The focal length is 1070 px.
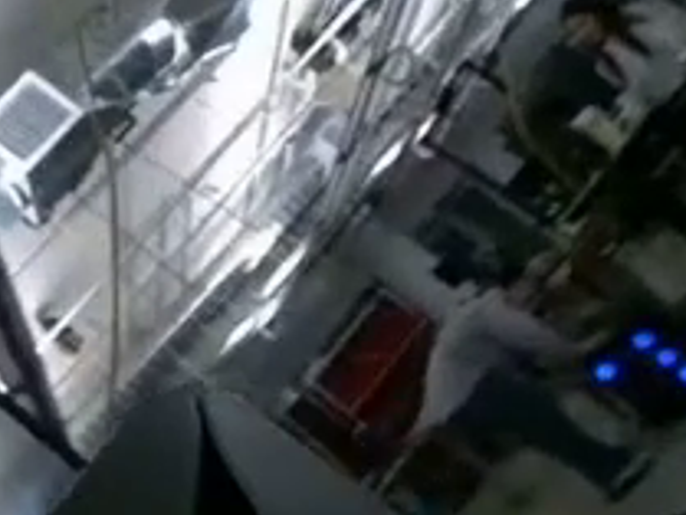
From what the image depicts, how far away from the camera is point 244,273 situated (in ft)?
17.772

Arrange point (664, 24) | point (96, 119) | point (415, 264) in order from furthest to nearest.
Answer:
point (415, 264), point (664, 24), point (96, 119)

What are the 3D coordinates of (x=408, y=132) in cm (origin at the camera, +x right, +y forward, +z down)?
(30.3, 559.2, -63.0)

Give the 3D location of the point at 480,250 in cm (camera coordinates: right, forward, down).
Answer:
(61.8, 532.2, -3.3)

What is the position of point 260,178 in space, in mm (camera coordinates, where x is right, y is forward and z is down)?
(-406, 5189, -380)

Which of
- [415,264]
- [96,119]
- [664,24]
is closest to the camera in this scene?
[96,119]

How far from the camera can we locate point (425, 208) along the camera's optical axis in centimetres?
541.2

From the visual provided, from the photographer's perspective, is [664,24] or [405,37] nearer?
[664,24]

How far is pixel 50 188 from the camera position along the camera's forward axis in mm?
3818

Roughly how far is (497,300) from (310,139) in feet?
4.099

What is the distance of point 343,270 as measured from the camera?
17.828 feet

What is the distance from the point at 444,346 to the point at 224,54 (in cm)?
158.6

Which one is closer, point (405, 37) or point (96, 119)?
point (96, 119)

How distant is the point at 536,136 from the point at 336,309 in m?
1.233

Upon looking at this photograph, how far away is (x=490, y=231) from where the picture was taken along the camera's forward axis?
210.08 inches

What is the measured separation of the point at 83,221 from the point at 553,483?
240.2 centimetres

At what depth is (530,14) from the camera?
5.656 metres

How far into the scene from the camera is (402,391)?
5239 mm

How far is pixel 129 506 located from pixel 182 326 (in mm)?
5305

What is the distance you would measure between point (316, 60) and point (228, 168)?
0.649 metres

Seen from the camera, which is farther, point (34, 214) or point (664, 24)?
point (664, 24)

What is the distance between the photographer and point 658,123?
4832 millimetres

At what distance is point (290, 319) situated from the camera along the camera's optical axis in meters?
5.435
